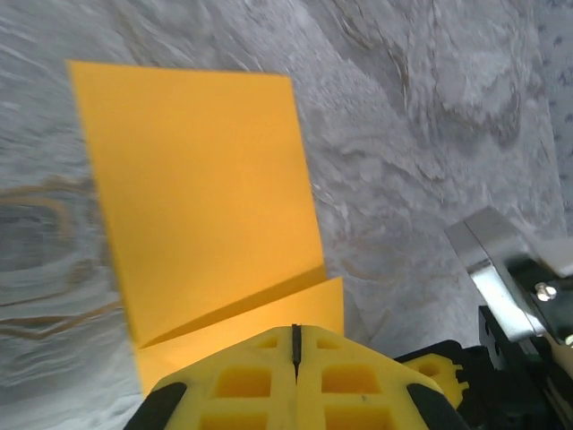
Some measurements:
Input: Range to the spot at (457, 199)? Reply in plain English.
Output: Looking through the camera, the spot at (457, 199) is about 11.2 in away.
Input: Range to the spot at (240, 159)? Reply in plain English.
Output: Looking through the camera, the spot at (240, 159) is about 6.0 in away.
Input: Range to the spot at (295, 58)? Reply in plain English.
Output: Looking through the camera, the spot at (295, 58) is about 7.0 in away.
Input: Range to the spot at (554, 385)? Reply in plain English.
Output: Looking through the camera, the spot at (554, 385) is about 5.3 in away.
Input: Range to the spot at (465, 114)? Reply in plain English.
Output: Looking through the camera, the spot at (465, 114) is about 12.2 in away.
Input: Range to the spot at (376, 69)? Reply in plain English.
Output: Looking through the camera, the spot at (376, 69) is about 8.9 in away.
